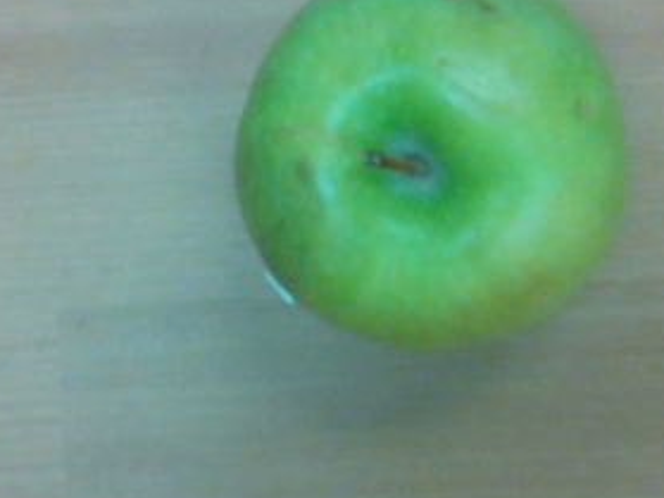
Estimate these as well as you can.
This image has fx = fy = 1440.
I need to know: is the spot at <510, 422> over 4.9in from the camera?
Yes.
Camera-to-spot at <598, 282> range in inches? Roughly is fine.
12in.
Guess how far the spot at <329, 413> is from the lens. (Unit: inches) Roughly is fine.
12in.
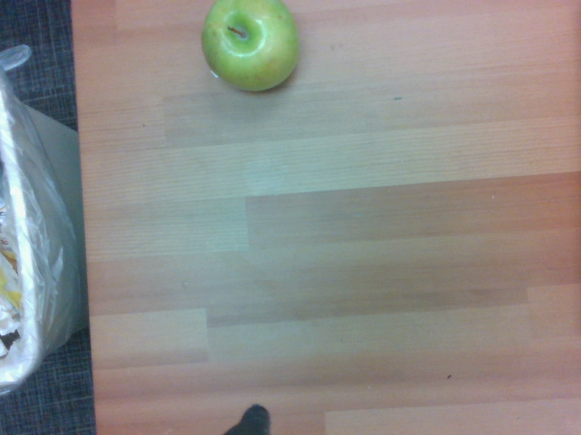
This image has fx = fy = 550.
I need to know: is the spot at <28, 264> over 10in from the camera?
Yes.
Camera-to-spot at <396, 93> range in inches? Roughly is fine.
17in.
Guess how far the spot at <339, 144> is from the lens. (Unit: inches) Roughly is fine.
18in.
